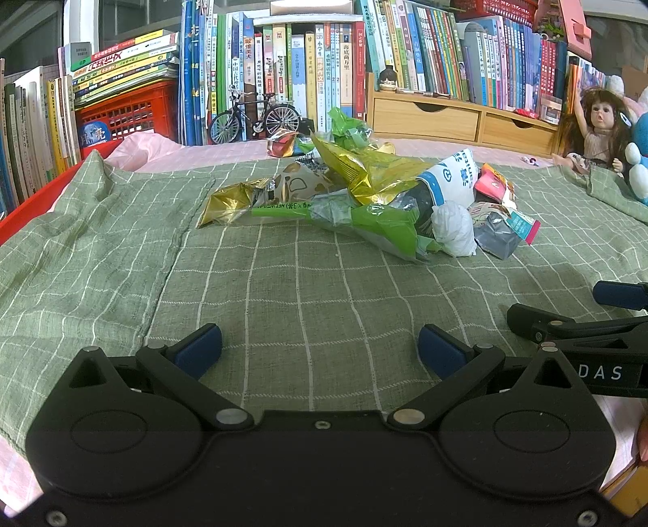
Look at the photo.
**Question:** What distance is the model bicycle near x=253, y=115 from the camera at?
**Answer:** 20.6 inches

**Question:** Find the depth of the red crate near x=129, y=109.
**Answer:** 17.3 inches

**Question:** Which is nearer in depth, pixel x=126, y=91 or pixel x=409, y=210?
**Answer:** pixel x=409, y=210

